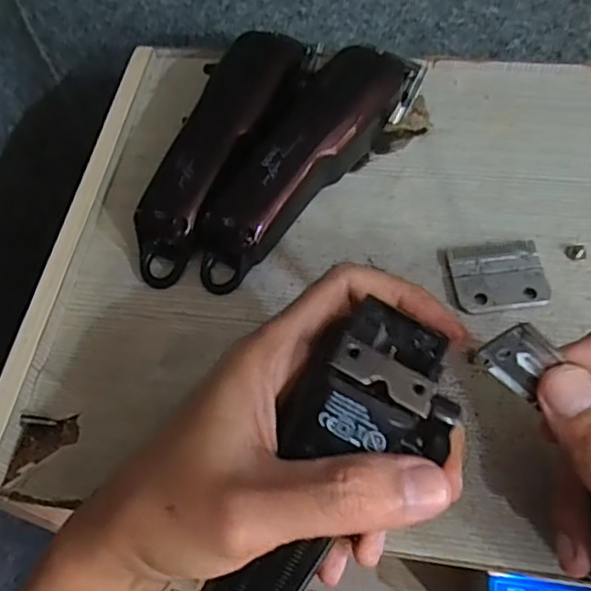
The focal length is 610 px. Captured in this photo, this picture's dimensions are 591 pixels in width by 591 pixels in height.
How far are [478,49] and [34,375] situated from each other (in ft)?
1.192

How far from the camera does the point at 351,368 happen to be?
204mm

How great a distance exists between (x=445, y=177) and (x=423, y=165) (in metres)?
0.016

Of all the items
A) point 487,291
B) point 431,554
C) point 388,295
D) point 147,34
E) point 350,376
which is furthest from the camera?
point 147,34

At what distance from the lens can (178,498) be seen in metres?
0.203

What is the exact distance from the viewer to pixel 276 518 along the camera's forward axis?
188mm

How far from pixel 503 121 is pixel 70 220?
262mm

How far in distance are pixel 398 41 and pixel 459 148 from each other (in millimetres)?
129

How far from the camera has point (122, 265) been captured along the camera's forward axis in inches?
13.56

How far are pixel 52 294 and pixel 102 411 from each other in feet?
0.232

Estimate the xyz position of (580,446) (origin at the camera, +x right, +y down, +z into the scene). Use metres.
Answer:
(0.092, 0.049, 0.197)

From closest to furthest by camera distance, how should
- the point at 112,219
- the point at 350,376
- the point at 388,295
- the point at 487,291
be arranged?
the point at 350,376 < the point at 388,295 < the point at 487,291 < the point at 112,219

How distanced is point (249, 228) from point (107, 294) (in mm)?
92

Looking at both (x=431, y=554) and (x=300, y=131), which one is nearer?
(x=431, y=554)

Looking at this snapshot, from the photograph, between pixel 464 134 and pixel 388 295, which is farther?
pixel 464 134

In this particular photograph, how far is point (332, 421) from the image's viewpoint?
204mm

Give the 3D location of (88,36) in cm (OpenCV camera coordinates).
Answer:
(-16.4, -20.5, 48.4)

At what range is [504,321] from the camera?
1.005 feet

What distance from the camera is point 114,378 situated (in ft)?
1.003

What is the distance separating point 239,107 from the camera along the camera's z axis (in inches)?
13.27

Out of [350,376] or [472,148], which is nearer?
[350,376]

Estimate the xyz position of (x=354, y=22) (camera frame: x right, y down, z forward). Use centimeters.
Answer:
(4.2, -19.4, 43.6)

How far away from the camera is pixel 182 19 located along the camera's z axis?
45.7 centimetres
